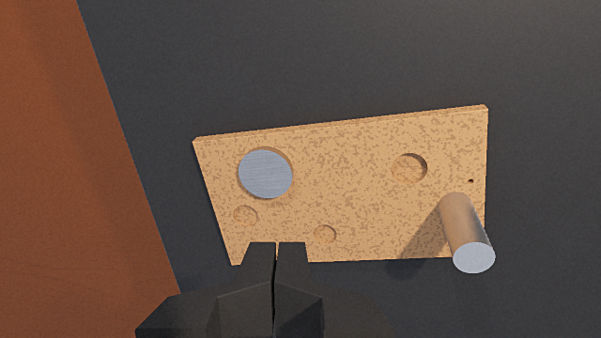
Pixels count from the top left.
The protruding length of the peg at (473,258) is 6 cm.
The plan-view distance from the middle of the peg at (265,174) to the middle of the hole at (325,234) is 7 cm.
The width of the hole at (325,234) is 2 cm.
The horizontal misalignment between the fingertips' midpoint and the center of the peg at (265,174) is 6 cm.
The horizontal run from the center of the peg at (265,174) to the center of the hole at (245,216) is 5 cm.
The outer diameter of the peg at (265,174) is 4 cm.
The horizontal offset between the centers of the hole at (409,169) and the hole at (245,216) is 14 cm.
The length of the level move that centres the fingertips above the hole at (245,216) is 11 cm.
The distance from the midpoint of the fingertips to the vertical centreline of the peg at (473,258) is 12 cm.
